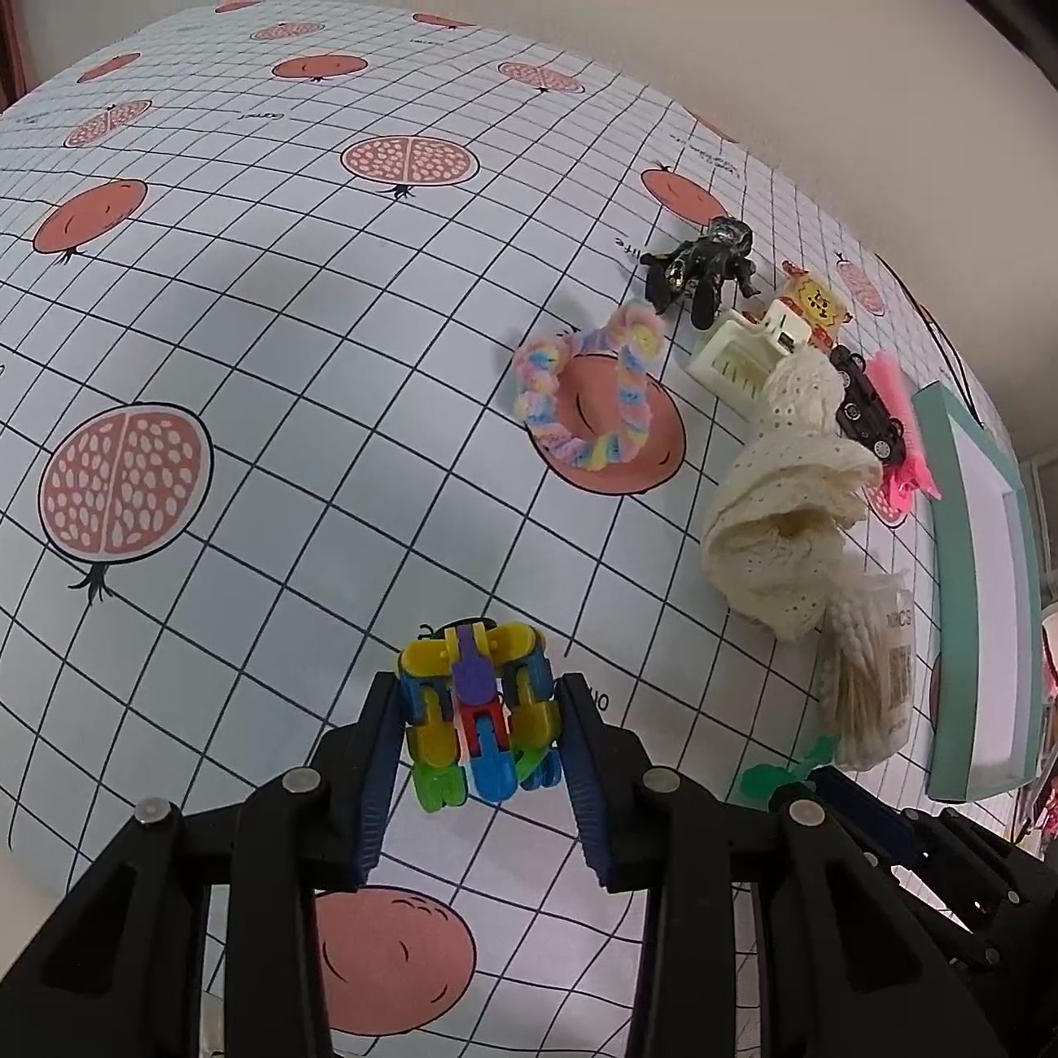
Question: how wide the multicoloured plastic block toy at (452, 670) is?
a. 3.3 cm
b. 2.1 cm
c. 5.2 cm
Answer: a.

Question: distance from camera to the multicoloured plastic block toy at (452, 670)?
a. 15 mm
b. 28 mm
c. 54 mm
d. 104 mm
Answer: d.

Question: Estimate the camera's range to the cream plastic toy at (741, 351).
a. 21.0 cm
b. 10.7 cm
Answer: a.

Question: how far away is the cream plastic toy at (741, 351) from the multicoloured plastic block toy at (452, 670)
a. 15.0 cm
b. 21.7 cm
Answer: b.

